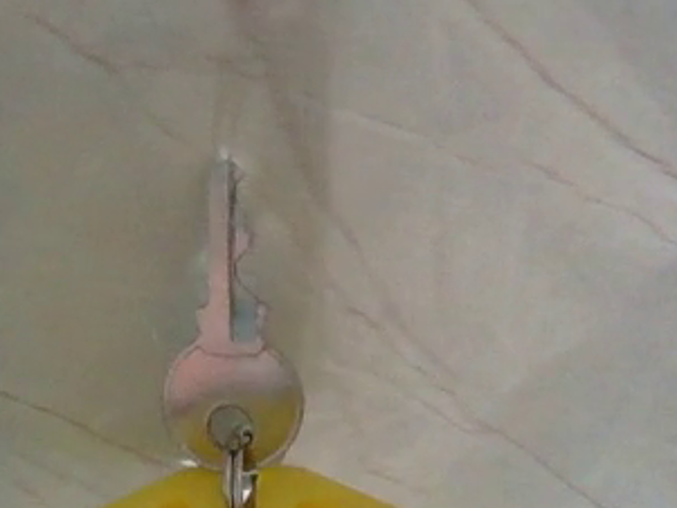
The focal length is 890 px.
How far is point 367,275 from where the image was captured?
0.320 ft

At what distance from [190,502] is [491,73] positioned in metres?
0.051

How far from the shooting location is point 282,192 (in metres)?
0.091

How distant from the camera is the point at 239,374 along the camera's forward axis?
0.317 ft

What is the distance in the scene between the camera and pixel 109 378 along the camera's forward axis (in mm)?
95

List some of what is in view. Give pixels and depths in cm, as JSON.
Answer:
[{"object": "small silver key", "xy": [232, 327], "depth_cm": 9.5}]

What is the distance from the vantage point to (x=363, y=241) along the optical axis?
0.096 meters

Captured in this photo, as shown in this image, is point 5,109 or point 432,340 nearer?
point 5,109

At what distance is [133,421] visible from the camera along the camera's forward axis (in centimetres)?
9.8

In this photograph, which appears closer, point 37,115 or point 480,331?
point 37,115

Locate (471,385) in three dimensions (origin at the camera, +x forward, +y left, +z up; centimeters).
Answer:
(10.8, -1.5, -1.5)

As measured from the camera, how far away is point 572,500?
4.75 inches

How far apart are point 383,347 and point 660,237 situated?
34 millimetres

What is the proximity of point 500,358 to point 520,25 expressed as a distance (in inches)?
1.55

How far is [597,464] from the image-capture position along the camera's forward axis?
0.390 ft

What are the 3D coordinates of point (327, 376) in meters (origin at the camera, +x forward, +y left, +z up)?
(0.102, 0.001, -0.014)
